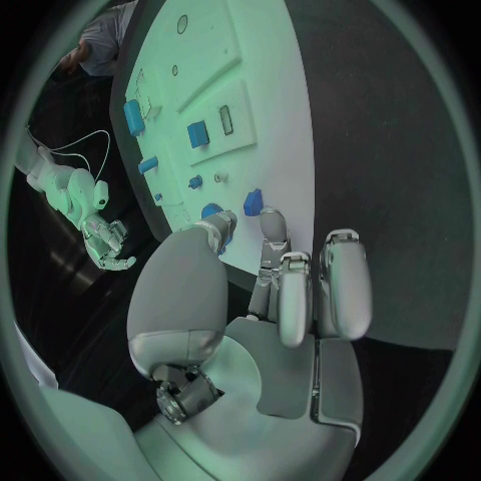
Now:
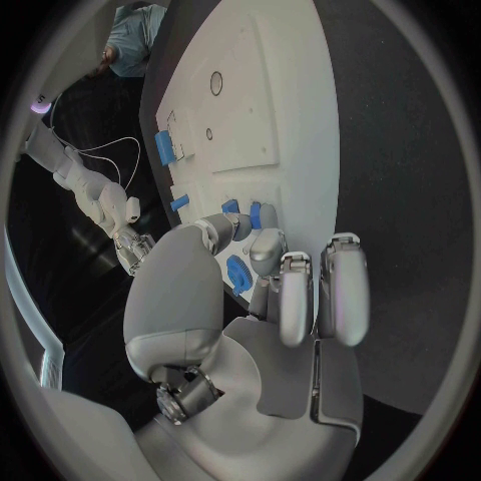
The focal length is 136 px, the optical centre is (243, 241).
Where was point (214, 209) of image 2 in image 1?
[183, 155]
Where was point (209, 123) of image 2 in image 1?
[175, 61]
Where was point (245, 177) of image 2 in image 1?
[211, 93]
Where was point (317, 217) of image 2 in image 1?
[290, 94]
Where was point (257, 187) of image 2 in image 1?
[223, 92]
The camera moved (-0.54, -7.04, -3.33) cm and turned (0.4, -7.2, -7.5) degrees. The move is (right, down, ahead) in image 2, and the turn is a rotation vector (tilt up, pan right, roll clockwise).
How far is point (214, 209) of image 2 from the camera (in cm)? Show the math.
Match in image 1: (183, 155)
Lens distortion: too large to triangulate
Depth by eye: about 22.4 cm
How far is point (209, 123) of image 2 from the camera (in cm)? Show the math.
Match in image 1: (175, 61)
Lens distortion: too large to triangulate
Depth by eye: about 14.0 cm
